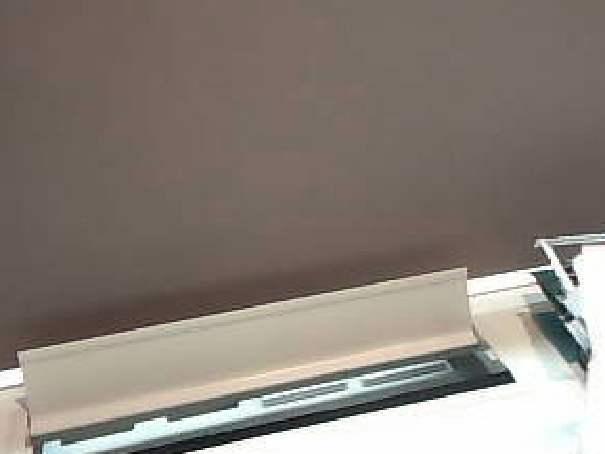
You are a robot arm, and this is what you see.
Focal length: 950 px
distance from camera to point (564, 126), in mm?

807mm.

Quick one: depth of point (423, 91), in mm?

Estimated at 766mm.

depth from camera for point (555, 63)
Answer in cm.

About 78.1cm.

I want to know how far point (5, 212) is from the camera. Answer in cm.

It's roughly 73.8cm from the lens.

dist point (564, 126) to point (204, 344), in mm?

About 355mm apart.

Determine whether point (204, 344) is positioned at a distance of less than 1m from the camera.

yes

